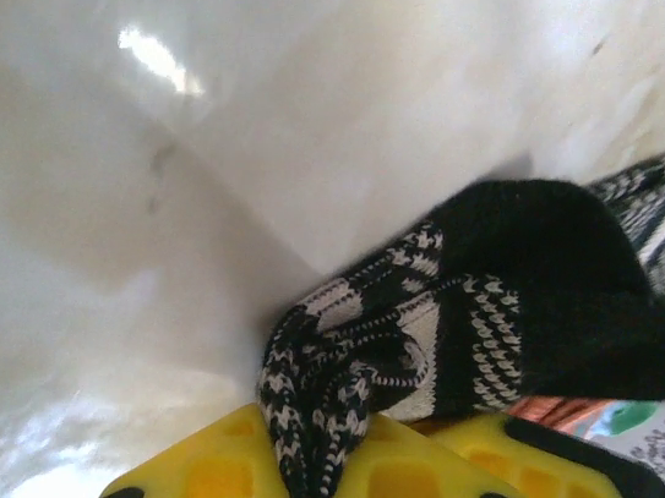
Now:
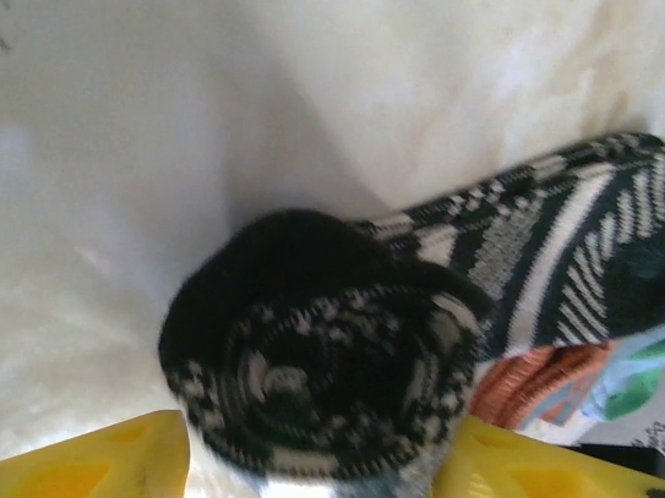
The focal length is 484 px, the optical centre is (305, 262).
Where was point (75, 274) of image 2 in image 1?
[177, 381]
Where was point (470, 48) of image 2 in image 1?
[531, 146]
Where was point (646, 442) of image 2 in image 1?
[645, 449]
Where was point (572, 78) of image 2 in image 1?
[612, 155]
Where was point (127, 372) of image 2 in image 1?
hidden
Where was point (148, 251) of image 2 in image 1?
[241, 352]
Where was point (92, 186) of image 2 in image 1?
[204, 308]
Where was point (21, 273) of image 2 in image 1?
[132, 387]
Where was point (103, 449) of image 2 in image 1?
on the gripper
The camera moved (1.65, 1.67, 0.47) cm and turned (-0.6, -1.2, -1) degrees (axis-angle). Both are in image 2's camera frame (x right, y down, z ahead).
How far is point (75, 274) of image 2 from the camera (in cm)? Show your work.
In image 1: (177, 381)
Lens distortion: small
With the camera's turn undone = (177, 381) rotated by (0.6, 1.2, 1) degrees = (186, 373)
Shift in x = 186 - 75 = 111 px
Pixels from centre = 186 - 305 = -119 px
Depth = (focal length * move right - pixels from centre * move ahead) / shift = (484 * 1.65 - (-119) * 0.47) / 111 = (798.6 - (-55.93)) / 111 = 854.53 / 111 = 7.7 cm
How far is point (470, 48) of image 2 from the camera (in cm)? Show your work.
In image 1: (531, 146)
Lens distortion: small
With the camera's turn undone = (531, 146) rotated by (0.6, 1.2, 1) degrees = (546, 144)
Shift in y = 144 - 48 = 96 px
Pixels from centre = 144 - 262 = -118 px
Depth = (focal length * move down - pixels from centre * move ahead) / shift = (484 * 1.67 - (-118) * 0.47) / 96 = (808.28 - (-55.46)) / 96 = 863.74 / 96 = 9.0 cm
